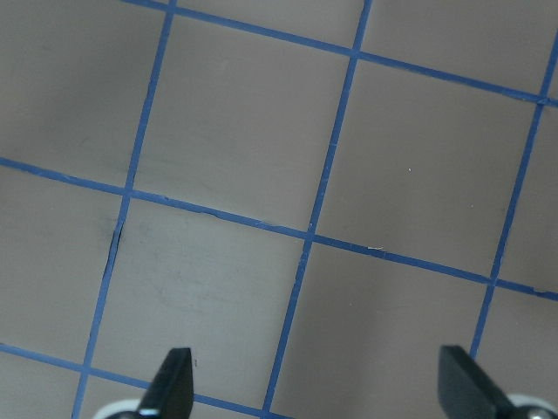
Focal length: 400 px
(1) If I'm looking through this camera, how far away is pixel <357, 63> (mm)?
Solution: 510 mm.
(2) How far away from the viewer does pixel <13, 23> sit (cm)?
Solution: Pixel <13, 23> sits about 51.4 cm away.
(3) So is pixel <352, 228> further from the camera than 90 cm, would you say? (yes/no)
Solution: No.
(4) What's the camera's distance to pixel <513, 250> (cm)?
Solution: About 51.4 cm.
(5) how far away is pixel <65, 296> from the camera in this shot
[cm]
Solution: Maybe 52.2 cm.
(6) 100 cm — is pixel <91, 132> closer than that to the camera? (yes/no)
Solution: Yes.
